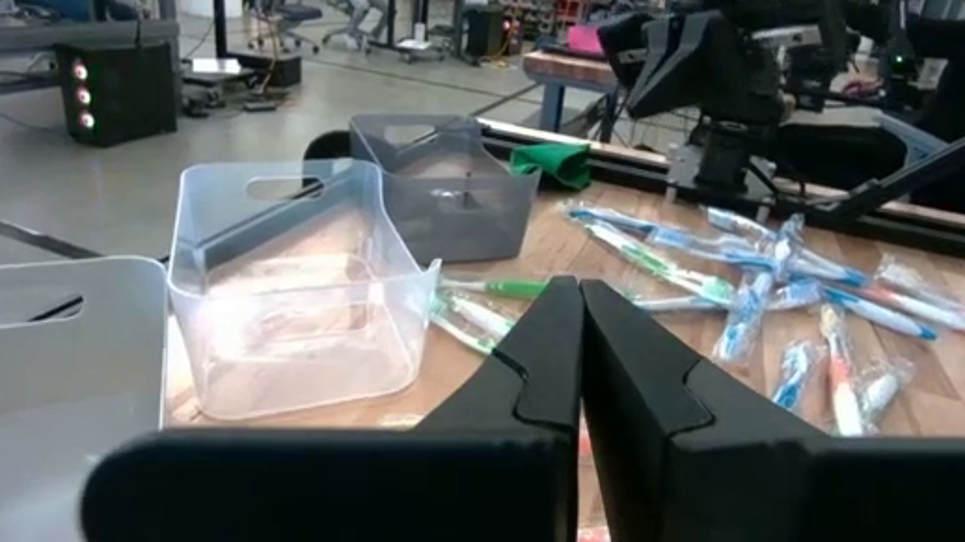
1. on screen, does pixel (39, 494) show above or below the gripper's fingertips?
below
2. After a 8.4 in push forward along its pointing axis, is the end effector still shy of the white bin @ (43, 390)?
no
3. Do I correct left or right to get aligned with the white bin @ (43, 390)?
left
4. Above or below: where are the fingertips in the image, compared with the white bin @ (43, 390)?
above
